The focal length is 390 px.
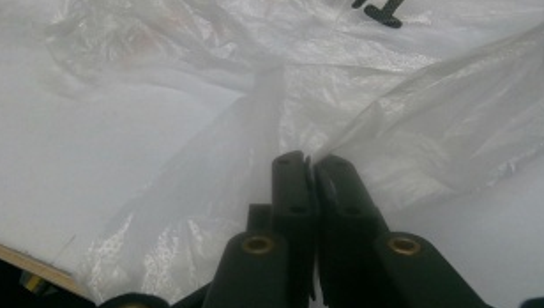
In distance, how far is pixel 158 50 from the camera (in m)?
0.20

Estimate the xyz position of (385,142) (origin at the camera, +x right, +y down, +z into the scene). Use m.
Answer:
(0.042, -0.004, 0.141)

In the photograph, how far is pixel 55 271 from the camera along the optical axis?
0.13 meters

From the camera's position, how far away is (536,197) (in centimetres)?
13.4

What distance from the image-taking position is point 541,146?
13.6cm

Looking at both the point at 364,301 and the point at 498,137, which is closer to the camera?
the point at 364,301

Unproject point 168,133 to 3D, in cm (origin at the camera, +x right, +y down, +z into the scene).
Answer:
(-4.4, -0.8, 16.4)

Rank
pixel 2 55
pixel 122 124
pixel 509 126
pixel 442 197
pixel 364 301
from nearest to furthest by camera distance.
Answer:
pixel 364 301, pixel 442 197, pixel 509 126, pixel 122 124, pixel 2 55

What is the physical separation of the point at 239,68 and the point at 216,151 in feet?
0.16

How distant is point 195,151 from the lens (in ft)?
0.50

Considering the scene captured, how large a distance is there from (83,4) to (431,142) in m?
0.20

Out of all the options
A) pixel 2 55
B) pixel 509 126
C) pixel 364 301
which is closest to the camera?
pixel 364 301

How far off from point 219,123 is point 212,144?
1.3cm

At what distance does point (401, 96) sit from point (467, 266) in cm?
6.8

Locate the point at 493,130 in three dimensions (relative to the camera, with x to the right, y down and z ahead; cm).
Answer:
(8.2, -0.9, 14.1)

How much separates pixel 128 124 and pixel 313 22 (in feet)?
0.33

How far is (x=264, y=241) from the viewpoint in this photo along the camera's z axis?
0.07 metres

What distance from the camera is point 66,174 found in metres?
0.16

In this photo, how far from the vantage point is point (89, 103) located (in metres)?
0.18

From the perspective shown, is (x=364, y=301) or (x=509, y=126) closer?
(x=364, y=301)

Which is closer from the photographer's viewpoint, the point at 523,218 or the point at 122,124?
the point at 523,218

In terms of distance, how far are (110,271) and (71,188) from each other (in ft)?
0.19

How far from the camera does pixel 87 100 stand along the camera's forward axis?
0.18 m
